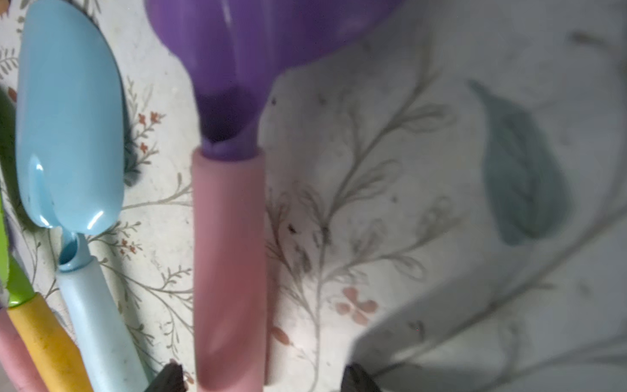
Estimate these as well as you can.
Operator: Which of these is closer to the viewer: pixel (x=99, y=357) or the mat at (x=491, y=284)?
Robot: the mat at (x=491, y=284)
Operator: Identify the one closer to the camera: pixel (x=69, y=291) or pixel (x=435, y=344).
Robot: pixel (x=435, y=344)
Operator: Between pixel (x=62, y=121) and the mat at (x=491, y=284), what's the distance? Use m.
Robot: 0.146 metres
